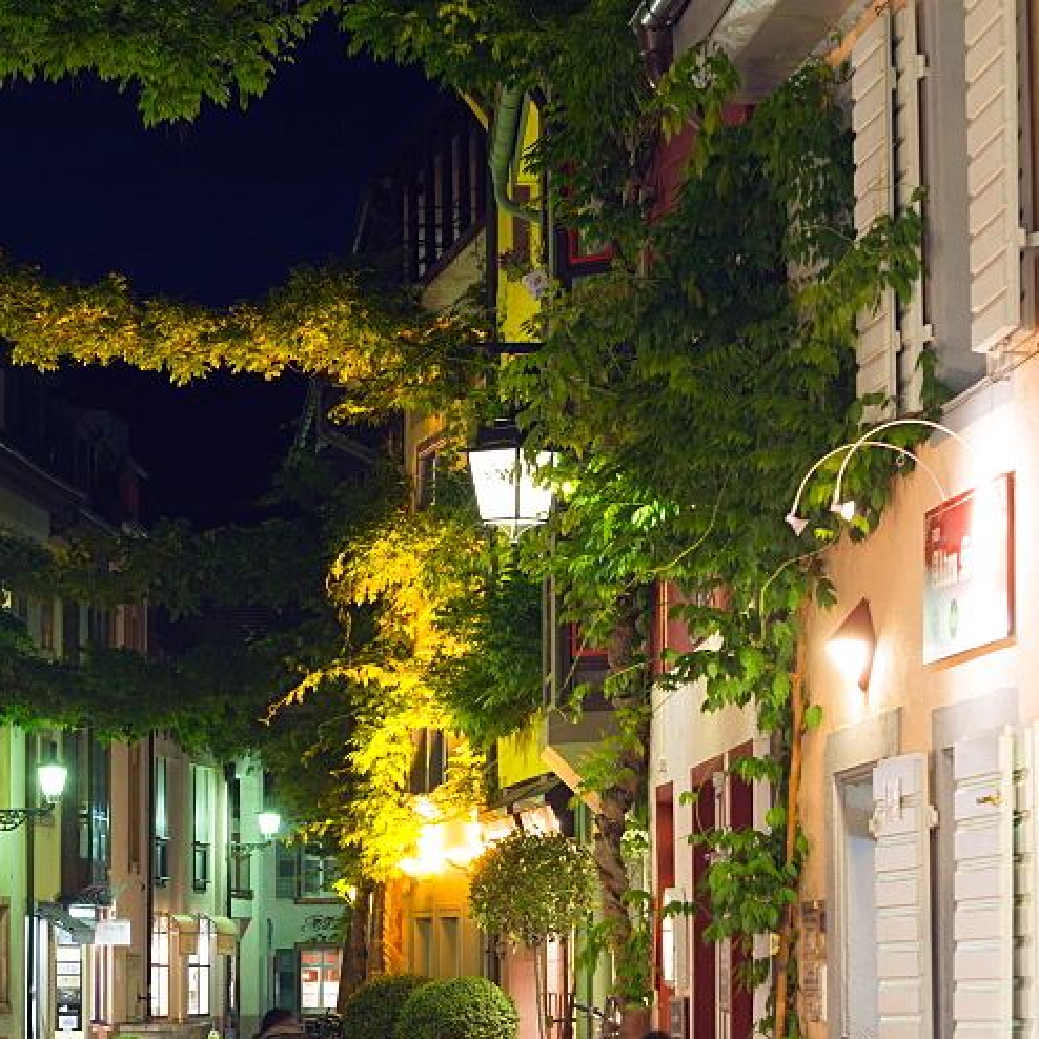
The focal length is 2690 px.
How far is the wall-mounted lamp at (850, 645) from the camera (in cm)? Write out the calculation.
Endpoints: (867, 600), (851, 683)
Real size ≈ 37.4 cm
Size in the image = √((867 − 851)² + (683 − 600)²) = 85 px
Distance from the camera = focal length × real size / size in the image = 2690 × 37.4 / 85 = 1183.6 cm
